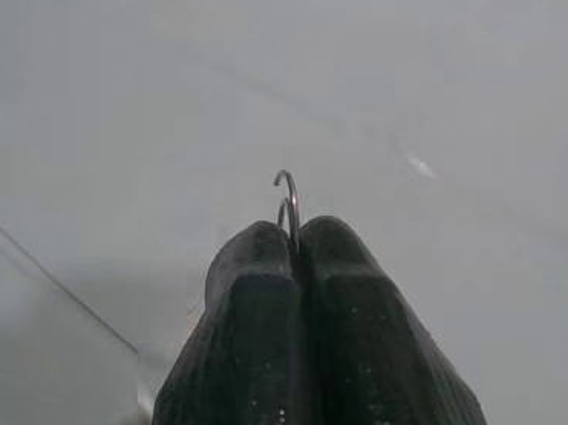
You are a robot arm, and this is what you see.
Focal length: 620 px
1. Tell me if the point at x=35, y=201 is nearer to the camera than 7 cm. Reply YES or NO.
NO
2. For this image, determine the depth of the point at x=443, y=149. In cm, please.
20.0 cm
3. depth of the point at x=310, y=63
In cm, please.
24.2 cm
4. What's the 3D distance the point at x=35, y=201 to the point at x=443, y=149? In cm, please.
12.4 cm
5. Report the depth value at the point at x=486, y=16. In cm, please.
28.6 cm
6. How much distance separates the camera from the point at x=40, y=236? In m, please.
0.158 m
